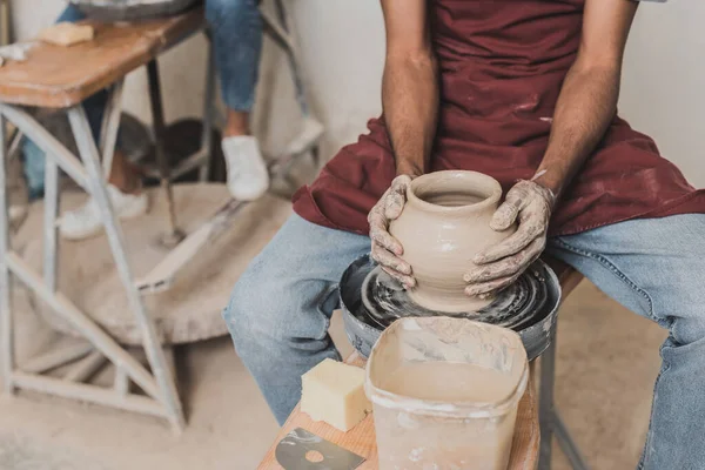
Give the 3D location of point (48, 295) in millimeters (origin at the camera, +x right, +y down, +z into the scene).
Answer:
(-739, 147, 1832)

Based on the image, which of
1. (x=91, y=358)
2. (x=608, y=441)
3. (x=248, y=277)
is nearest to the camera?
(x=248, y=277)

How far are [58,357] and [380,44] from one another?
1.37 metres

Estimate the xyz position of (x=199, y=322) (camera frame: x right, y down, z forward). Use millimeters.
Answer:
(-404, 231, 1986)

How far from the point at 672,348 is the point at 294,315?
587mm

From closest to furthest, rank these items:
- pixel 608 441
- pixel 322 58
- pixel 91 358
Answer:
pixel 608 441 < pixel 91 358 < pixel 322 58

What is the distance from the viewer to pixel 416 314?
106cm

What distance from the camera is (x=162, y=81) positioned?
2.84 meters

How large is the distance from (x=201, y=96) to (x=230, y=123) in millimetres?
688

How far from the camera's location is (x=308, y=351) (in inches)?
50.6

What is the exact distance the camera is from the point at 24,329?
231cm

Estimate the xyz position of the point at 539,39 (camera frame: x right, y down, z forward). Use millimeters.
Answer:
(359, -375, 1444)

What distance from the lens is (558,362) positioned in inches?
80.9

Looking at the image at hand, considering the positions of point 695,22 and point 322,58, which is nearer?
point 695,22

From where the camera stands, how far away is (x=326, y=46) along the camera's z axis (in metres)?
2.56

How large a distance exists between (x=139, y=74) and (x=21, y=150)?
511 mm

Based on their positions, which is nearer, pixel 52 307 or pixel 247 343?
pixel 247 343

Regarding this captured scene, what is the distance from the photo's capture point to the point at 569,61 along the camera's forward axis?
1.45 meters

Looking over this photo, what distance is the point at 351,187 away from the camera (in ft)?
4.33

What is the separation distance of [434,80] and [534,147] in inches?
9.7

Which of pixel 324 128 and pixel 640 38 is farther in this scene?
pixel 324 128

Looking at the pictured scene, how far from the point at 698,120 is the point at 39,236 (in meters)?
2.03

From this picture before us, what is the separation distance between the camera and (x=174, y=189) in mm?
2549
